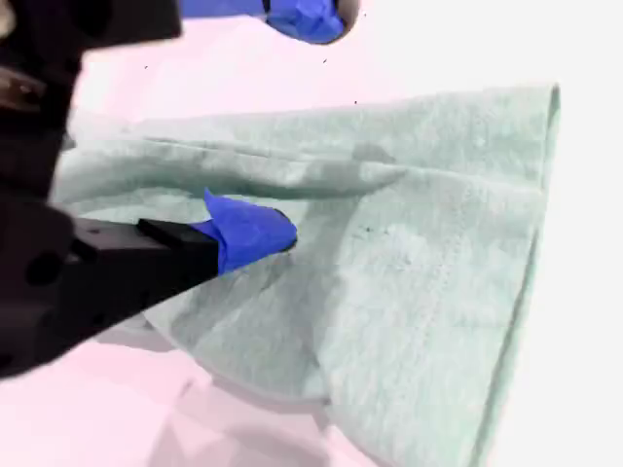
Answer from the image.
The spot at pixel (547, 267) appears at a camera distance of 12.8 centimeters.
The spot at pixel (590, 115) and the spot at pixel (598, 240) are 4.9 centimeters apart.
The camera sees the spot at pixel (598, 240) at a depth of 12.8 centimeters.
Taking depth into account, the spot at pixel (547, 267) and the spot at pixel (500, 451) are 5.8 centimeters apart.
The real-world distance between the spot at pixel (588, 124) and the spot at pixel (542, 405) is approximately 9.9 centimeters.
